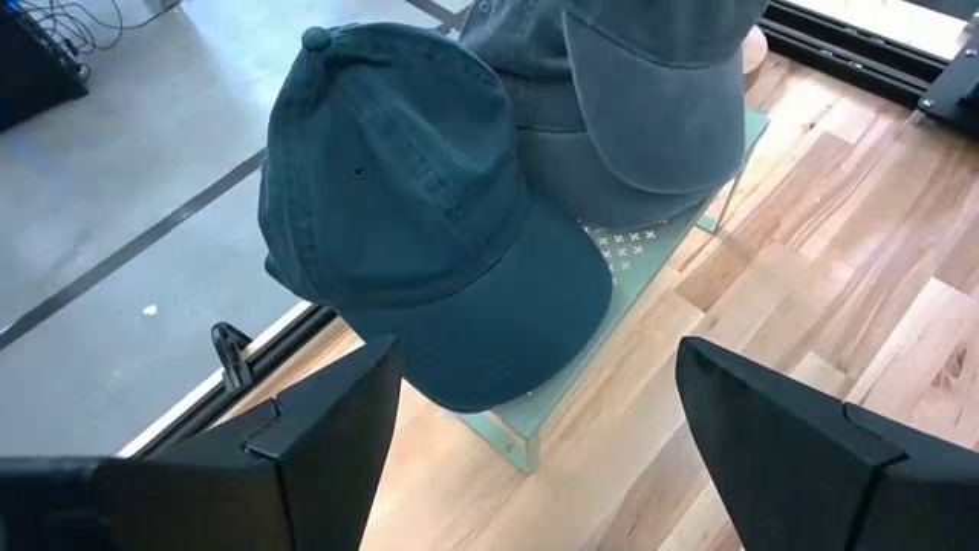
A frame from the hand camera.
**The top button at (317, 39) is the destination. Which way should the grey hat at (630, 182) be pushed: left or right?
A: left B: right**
A

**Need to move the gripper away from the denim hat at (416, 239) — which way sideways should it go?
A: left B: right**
B

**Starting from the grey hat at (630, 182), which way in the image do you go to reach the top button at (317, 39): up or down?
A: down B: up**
B

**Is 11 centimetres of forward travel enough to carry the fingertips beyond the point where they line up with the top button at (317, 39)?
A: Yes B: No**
B

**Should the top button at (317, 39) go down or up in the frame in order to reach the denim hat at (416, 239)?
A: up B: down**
B

